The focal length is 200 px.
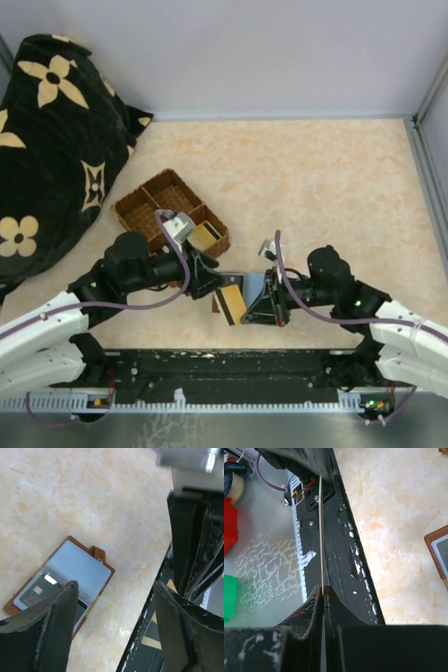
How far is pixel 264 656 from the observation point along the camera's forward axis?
0.030 meters

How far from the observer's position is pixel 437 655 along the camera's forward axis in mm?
31

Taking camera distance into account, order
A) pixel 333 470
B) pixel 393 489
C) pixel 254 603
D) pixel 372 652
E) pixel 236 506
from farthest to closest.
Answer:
pixel 236 506, pixel 254 603, pixel 333 470, pixel 393 489, pixel 372 652

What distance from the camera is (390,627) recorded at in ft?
0.112

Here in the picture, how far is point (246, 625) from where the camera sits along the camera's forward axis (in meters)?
0.447

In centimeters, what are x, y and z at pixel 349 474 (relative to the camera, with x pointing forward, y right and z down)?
(37.2, 2.5, -15.9)

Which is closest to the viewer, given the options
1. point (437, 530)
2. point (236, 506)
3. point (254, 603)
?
point (437, 530)

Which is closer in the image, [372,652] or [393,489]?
[372,652]

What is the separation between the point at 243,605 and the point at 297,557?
0.203 meters

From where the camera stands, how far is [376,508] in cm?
31.3

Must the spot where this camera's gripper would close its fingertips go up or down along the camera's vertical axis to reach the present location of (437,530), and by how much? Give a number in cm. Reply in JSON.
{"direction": "up", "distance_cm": 5.7}

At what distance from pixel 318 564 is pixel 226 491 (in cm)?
47.9

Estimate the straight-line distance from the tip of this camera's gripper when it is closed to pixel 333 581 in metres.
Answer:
0.178

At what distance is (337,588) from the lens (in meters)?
0.317

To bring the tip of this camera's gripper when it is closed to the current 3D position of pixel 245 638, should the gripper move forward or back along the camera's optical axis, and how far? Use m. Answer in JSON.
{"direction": "back", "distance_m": 0.117}

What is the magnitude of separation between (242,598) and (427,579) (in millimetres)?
427

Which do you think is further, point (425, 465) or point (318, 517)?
point (318, 517)

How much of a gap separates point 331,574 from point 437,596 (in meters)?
0.163

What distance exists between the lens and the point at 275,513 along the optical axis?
0.501 m

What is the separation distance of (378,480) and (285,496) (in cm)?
25.6

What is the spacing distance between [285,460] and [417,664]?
41.2 centimetres

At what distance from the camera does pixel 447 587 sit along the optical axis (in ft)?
0.713

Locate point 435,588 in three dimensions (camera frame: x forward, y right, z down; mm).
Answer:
(229, 112, 32)

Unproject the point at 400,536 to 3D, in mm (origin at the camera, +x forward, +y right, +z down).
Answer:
(274, 86, -32)

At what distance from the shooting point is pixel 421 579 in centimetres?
24.1

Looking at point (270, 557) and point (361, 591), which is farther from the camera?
point (270, 557)

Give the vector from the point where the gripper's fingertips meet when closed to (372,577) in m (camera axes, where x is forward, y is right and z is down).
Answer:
(0.135, 0.060, 0.004)
